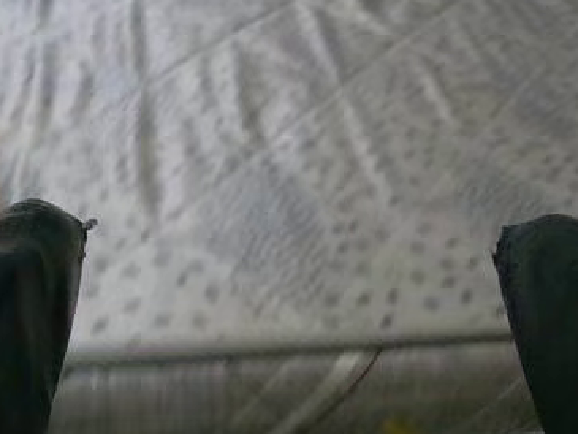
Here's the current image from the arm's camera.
Tell me how far into the scene the spot at 577,320 sits, measured from the camera. Measure in metres.
Its depth is about 0.083 m.
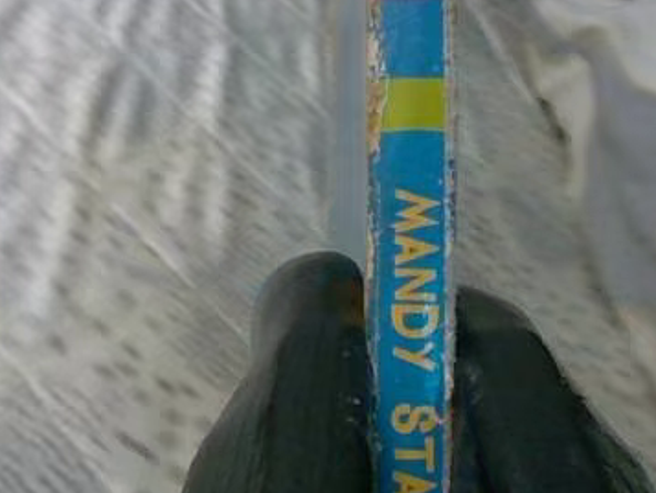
Tell me how far into the scene the spot at 434,35 sits, measured from the camera. Measure in metres.
Its depth is about 0.071 m.
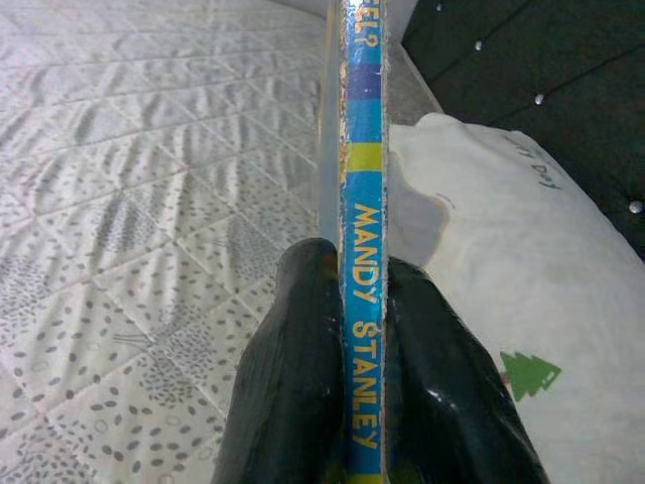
Tell me how far into the scene the spot at 378,317 sits, measured from the camera. Measure in metres.
Its depth is about 0.067 m.
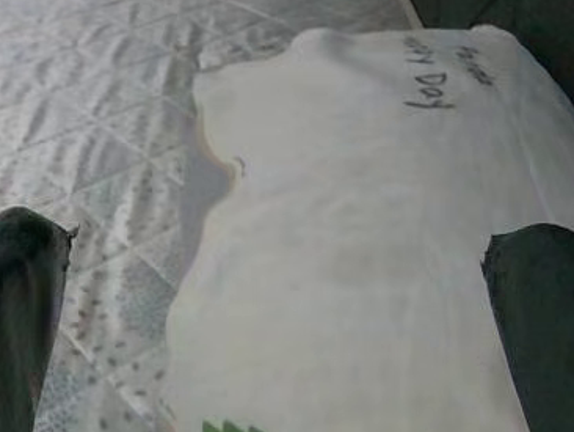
Tell me how far into the scene the spot at 496,117 sits, measured from the camera. Measure in metres.
Its depth is about 0.427 m.
